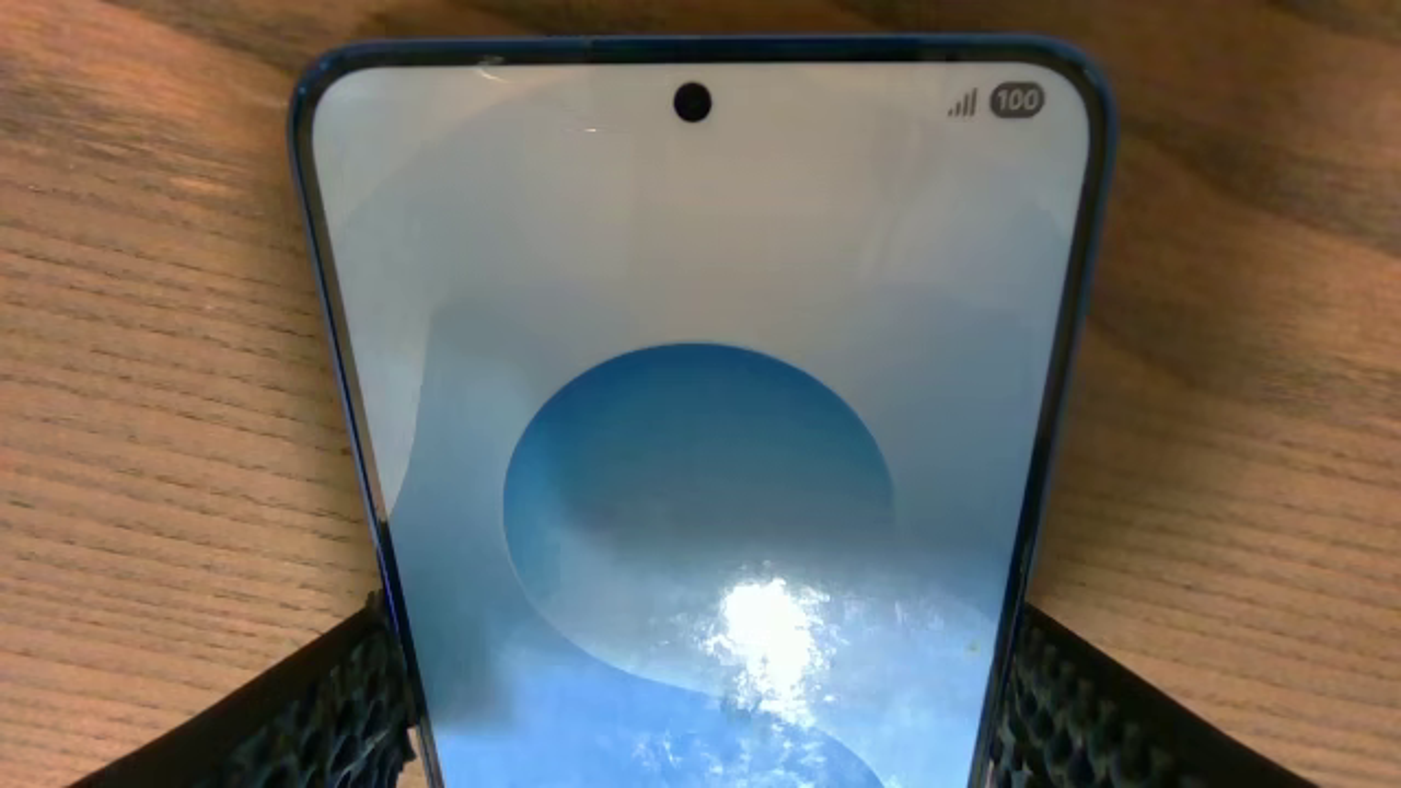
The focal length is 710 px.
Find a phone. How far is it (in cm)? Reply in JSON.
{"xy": [703, 255], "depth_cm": 6.8}
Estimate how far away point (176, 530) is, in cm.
9.0
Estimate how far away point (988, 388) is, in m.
0.073
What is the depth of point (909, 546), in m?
0.080
